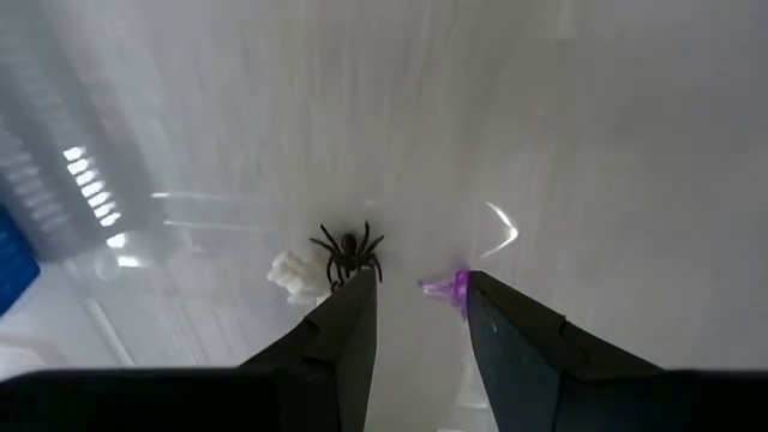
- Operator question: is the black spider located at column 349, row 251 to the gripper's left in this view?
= yes
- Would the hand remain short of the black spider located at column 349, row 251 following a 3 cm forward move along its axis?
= yes
